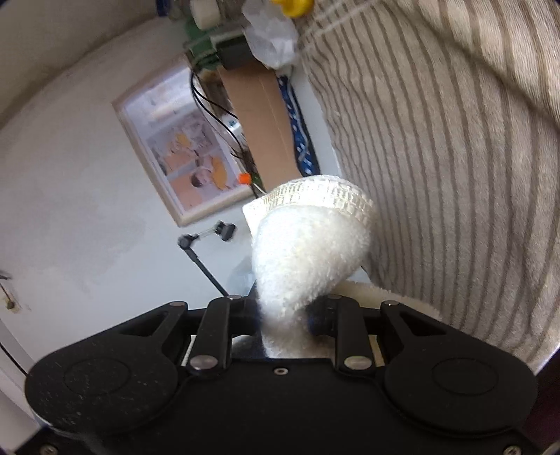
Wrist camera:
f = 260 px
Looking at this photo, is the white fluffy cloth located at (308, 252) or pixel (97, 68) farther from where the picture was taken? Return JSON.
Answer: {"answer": "pixel (97, 68)"}
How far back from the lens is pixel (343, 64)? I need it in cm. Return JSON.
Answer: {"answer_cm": 21.8}
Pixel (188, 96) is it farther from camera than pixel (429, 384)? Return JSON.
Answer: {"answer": true}
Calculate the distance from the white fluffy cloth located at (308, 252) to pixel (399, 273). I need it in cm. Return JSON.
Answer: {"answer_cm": 24.9}
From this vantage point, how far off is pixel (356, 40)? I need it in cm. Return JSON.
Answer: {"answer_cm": 18.2}
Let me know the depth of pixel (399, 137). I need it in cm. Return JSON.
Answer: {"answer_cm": 20.0}
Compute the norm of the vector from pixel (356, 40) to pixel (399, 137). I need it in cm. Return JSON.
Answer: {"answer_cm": 9.7}
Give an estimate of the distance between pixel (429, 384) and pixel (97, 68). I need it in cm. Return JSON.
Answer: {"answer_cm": 78.1}
